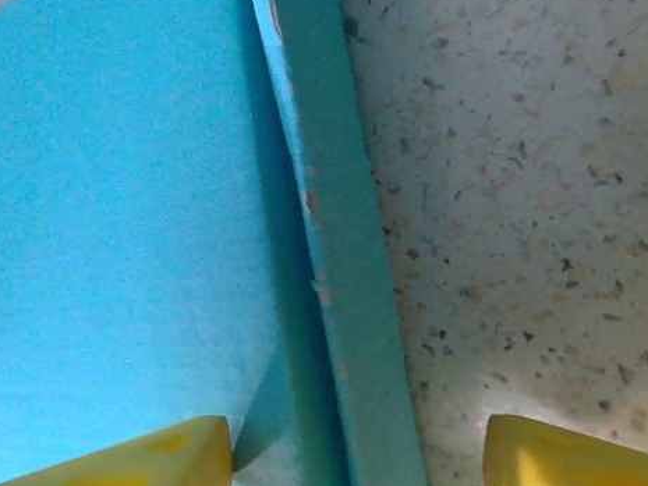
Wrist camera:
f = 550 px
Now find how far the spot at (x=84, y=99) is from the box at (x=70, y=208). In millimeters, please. 23 millimeters.
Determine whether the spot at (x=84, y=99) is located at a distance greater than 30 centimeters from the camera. Nope.
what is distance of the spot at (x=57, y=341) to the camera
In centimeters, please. 12.7 centimeters.
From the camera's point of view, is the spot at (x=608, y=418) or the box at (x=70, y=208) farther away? The box at (x=70, y=208).
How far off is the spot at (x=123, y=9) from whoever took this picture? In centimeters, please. 10.9 centimeters.
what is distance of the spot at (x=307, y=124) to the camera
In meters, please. 0.092 meters.
